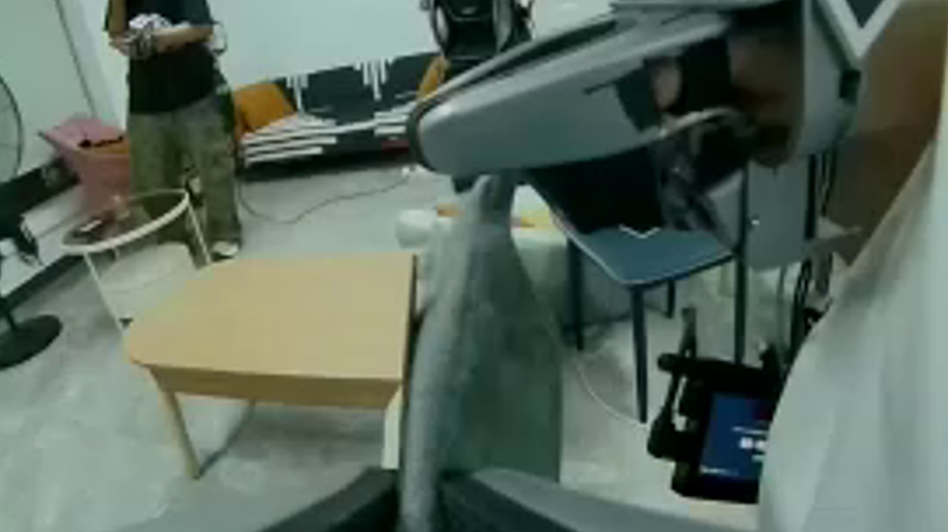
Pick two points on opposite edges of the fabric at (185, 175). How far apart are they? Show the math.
Real span ≈ 51.4 cm
Opposite edges: (134, 183), (235, 169)
Apparent span = √((235 - 134)² + (183 - 169)²) = 102 px
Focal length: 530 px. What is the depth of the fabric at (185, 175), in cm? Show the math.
Distance from the camera = focal length × real span / apparent span = 530 × 51.4 / 102 = 267.1 cm
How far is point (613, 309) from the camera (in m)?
1.61
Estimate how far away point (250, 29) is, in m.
4.04
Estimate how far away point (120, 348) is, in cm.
207.0
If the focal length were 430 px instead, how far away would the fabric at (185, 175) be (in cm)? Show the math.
Distance from the camera = focal length × real span / apparent span = 430 × 51.4 / 102 = 216.7 cm
